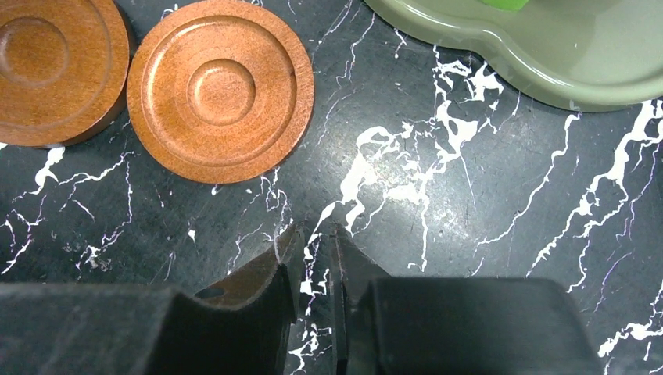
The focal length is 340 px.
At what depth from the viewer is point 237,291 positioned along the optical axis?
0.075 meters

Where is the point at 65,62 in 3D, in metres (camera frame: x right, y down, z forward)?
(-0.159, -0.077, 0.200)

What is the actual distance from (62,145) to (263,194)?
12.4 centimetres

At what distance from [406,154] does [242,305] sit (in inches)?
6.51

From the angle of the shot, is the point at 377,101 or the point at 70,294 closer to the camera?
the point at 70,294

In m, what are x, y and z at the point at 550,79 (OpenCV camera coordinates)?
(0.126, -0.064, 0.193)

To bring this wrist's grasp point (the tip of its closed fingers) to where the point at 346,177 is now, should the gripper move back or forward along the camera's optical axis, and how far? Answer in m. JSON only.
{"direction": "forward", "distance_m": 0.056}

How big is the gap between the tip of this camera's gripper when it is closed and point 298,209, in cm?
5.7

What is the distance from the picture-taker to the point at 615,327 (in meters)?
0.203

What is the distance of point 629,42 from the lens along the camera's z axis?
20.3 centimetres

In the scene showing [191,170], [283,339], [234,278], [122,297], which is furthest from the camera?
[191,170]

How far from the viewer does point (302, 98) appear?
19.9 centimetres

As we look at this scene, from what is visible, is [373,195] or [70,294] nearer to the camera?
[70,294]

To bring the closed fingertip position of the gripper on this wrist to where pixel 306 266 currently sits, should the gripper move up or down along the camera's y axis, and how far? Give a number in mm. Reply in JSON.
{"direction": "down", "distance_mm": 27}

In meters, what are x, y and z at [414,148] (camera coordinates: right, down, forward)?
(0.050, -0.026, 0.206)

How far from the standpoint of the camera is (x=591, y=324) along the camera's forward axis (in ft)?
0.104

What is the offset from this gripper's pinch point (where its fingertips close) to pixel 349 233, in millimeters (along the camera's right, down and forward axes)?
(19, 8, 55)

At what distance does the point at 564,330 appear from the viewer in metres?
0.031

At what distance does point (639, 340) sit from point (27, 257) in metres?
0.373

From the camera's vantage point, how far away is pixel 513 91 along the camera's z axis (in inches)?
8.18

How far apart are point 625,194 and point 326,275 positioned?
0.623 ft

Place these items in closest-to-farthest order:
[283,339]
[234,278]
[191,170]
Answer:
[234,278], [283,339], [191,170]

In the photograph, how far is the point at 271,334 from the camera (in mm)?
84

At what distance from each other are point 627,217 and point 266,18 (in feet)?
0.817

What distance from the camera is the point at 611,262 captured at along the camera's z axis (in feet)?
0.670

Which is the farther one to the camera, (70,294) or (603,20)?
(603,20)

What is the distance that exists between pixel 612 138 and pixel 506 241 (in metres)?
0.092
